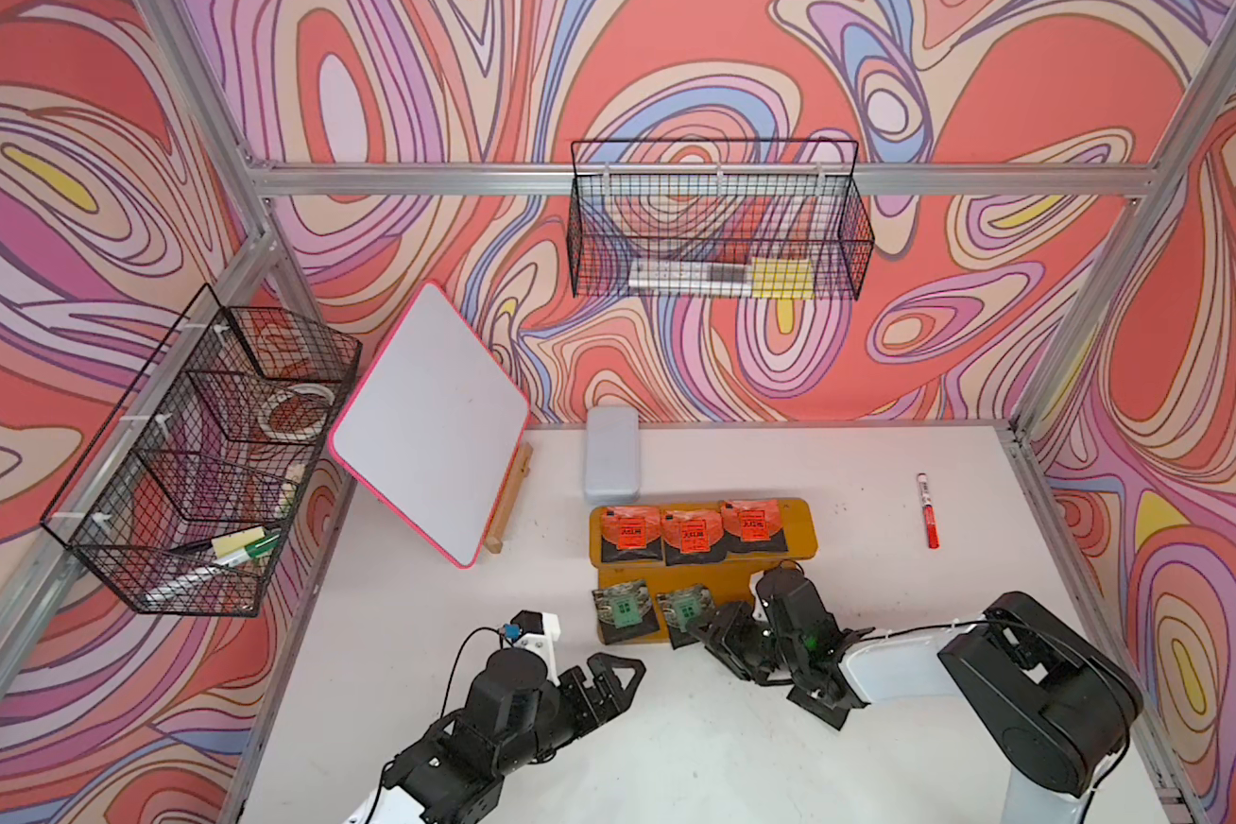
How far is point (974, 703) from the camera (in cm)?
52.8
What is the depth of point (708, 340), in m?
1.139
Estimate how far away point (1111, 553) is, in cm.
103.7
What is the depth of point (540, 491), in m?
1.130
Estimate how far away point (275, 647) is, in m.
0.996
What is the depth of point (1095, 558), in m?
1.078
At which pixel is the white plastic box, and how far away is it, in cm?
(613, 432), 119.3 cm
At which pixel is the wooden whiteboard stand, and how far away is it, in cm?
(511, 503), 105.4 cm
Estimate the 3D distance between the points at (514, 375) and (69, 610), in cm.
68.4
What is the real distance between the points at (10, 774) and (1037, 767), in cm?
84.2
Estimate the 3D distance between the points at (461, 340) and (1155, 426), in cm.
100.1
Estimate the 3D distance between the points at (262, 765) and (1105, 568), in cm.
121.0
